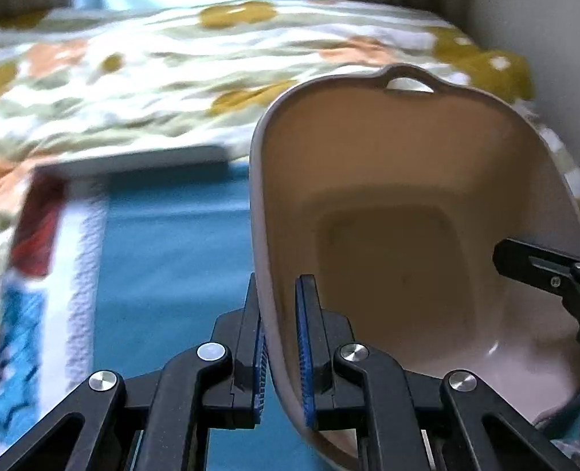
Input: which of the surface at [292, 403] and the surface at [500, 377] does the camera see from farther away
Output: The surface at [500, 377]
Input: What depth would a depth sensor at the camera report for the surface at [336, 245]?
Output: About 165 millimeters
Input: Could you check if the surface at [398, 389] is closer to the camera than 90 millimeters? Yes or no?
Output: Yes
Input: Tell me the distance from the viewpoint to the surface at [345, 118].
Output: About 141 millimeters
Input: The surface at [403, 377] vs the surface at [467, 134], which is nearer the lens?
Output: The surface at [403, 377]
